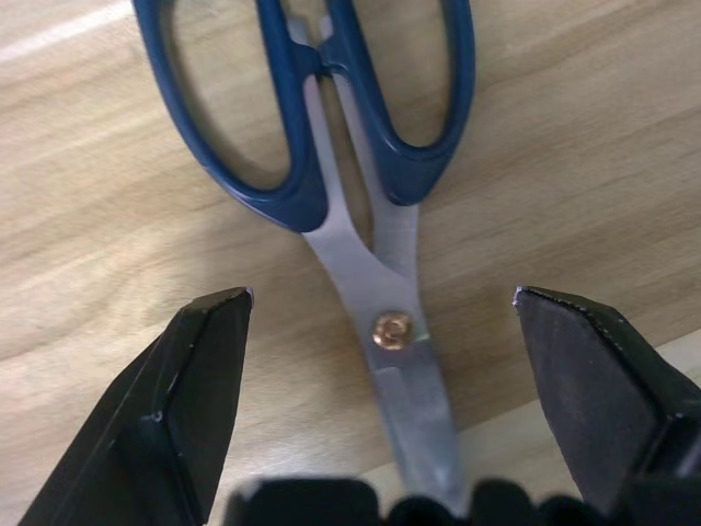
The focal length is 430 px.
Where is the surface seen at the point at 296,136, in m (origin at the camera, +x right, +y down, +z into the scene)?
(-0.014, -0.033, 0.111)

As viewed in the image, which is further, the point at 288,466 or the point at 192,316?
the point at 288,466

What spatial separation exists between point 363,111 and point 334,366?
6.7 centimetres

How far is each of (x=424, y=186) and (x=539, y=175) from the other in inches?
1.27

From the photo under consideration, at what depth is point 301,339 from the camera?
115mm

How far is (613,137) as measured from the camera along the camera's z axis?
0.117 meters

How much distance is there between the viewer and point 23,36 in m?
0.117

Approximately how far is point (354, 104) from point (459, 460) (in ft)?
0.324

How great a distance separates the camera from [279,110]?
11.4cm

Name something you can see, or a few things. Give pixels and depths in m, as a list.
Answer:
- dark-blue-handled scissors [362, 164]: 0.114 m

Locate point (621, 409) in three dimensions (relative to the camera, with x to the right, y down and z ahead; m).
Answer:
(0.043, 0.023, 0.068)

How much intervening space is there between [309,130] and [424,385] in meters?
0.074

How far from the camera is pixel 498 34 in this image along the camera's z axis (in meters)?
0.116

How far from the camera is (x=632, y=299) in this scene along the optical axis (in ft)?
0.391

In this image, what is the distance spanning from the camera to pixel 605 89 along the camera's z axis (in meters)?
0.117

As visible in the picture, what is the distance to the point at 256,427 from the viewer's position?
0.117 meters

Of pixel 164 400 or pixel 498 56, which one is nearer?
pixel 164 400
